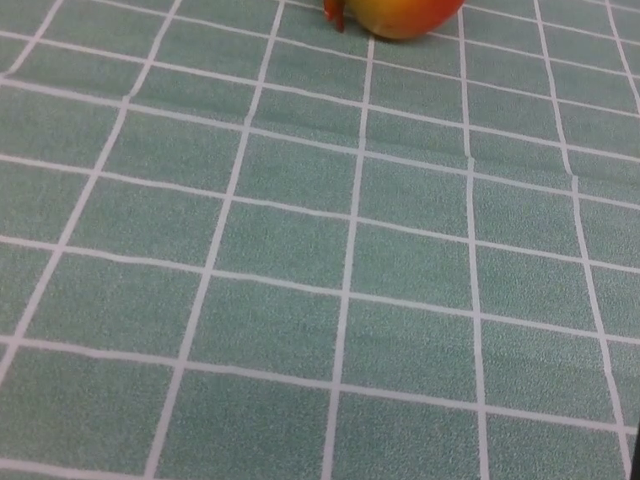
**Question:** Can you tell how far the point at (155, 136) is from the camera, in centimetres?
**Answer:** Depth: 30 centimetres.

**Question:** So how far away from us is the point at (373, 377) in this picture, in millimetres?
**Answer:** The point at (373, 377) sits about 237 millimetres away.

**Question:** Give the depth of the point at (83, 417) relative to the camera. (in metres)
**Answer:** The camera is 0.21 metres from the point at (83, 417).

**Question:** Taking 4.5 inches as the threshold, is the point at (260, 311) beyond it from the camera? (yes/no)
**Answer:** yes

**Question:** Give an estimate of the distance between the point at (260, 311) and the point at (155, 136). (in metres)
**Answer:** Approximately 0.09 metres.

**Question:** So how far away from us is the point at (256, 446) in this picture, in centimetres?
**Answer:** Looks like 22 centimetres.

